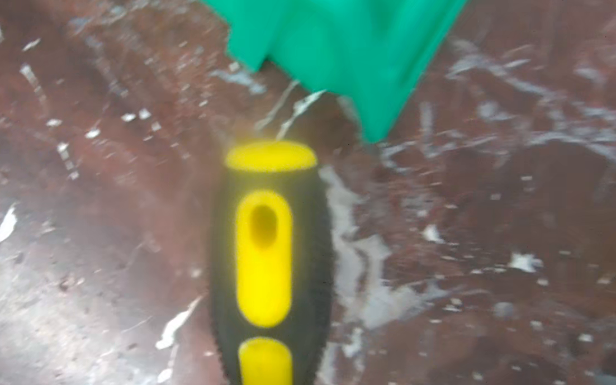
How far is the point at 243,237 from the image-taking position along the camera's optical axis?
66 mm

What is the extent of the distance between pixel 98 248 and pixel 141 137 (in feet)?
0.144

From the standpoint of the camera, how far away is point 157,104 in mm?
144

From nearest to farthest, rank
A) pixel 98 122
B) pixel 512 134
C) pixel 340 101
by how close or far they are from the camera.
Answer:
1. pixel 98 122
2. pixel 340 101
3. pixel 512 134

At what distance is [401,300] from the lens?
17.6 centimetres

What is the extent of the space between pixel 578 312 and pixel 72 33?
10.15 inches

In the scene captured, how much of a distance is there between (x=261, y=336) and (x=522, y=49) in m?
0.185

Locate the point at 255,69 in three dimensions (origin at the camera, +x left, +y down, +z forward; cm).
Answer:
(2.2, -4.6, 15.1)

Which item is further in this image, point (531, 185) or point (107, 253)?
point (531, 185)

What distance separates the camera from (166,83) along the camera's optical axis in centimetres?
14.5

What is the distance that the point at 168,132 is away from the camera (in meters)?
0.146

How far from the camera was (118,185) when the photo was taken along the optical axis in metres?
0.141

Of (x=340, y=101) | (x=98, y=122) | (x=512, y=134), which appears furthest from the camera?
(x=512, y=134)

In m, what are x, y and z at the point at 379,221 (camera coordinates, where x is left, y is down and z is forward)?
(-0.030, 0.012, 0.172)

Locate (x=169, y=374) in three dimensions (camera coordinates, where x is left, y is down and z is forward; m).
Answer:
(0.057, 0.069, 0.148)

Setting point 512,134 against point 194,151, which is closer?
point 194,151

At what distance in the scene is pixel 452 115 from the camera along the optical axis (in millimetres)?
181

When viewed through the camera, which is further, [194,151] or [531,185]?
[531,185]

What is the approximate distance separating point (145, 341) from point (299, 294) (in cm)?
10.7

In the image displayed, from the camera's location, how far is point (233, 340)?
71mm

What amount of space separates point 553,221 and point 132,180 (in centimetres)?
19.5

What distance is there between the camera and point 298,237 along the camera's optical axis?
67 millimetres

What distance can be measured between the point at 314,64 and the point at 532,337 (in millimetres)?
162
